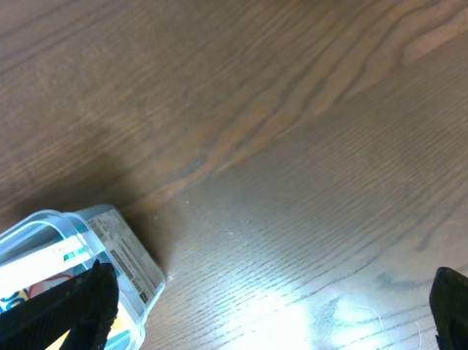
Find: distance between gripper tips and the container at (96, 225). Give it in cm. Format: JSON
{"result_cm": 23.3}
